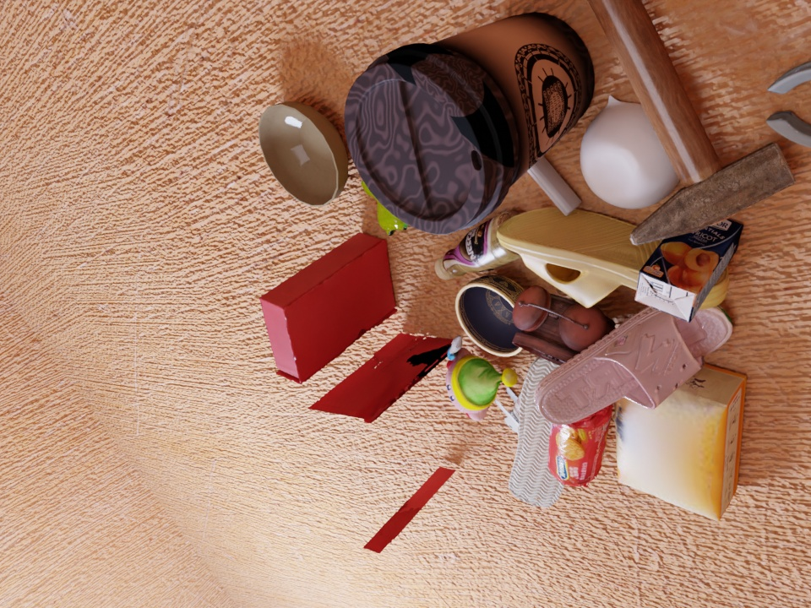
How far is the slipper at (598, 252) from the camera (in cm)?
86.8
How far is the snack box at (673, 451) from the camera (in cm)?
96.1
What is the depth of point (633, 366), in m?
0.83
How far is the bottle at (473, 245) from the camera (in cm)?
100.1
